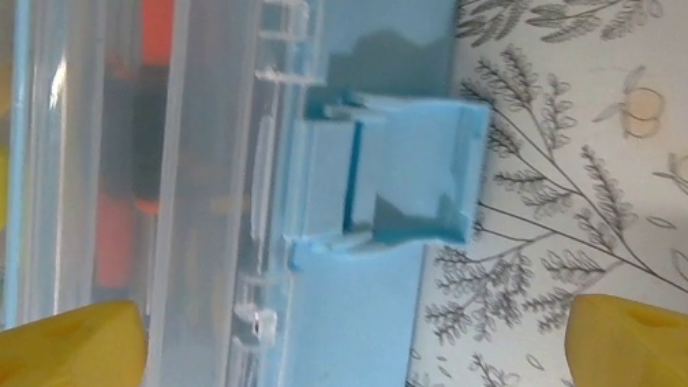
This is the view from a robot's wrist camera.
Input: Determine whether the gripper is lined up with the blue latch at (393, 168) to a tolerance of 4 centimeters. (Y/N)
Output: Y
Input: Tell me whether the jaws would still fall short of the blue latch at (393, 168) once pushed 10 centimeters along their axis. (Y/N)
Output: N
